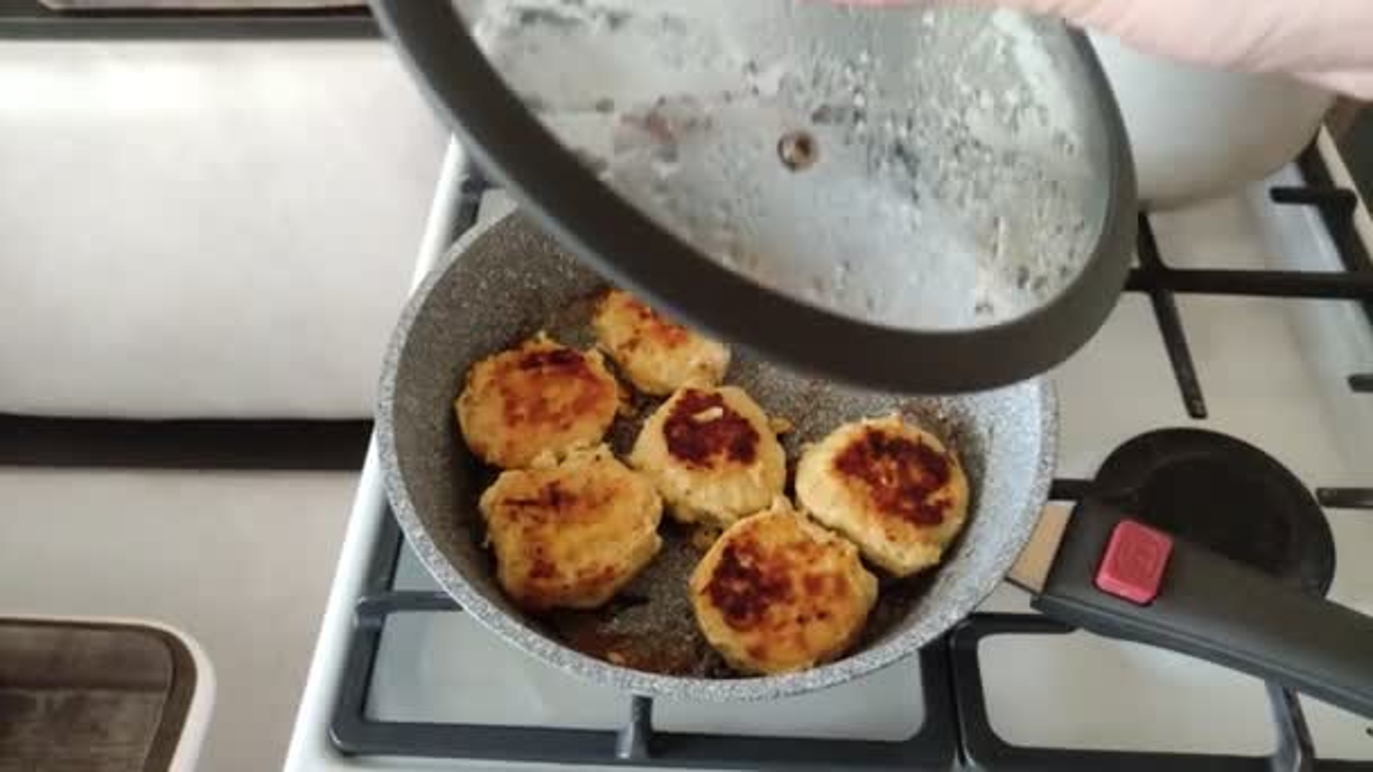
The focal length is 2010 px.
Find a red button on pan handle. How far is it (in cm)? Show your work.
Location: (1134, 563)
Endpoints: (1123, 597), (1148, 527)
Size in the image = sqrt((1148 - 1123)**2 + (597 - 527)**2) = 74 px
True size ~ 2.7 cm
Depth = focal length * true size / size in the image = 2010 * 2.7 / 74 = 73.3 cm
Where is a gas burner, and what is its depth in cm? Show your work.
Location: (1225, 502)
Endpoints: (1114, 452), (1333, 554)
Size in the image = sqrt((1333 - 1114)**2 + (554 - 452)**2) = 242 px
True size ~ 9.8 cm
Depth = focal length * true size / size in the image = 2010 * 9.8 / 242 = 81.4 cm
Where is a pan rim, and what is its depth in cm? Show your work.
Location: (646, 678)
Endpoints: (389, 488), (972, 610)
Size in the image = sqrt((972 - 389)**2 + (610 - 488)**2) = 596 px
True size ~ 21.1 cm
Depth = focal length * true size / size in the image = 2010 * 21.1 / 596 = 71.2 cm
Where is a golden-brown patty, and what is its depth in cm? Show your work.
Location: (782, 594)
Endpoints: (692, 594), (875, 592)
Size in the image = sqrt((875 - 692)**2 + (594 - 592)**2) = 183 px
True size ~ 7.0 cm
Depth = focal length * true size / size in the image = 2010 * 7.0 / 183 = 76.9 cm
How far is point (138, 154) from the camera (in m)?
1.080
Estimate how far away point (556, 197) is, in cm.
57.0
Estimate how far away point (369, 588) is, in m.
0.795
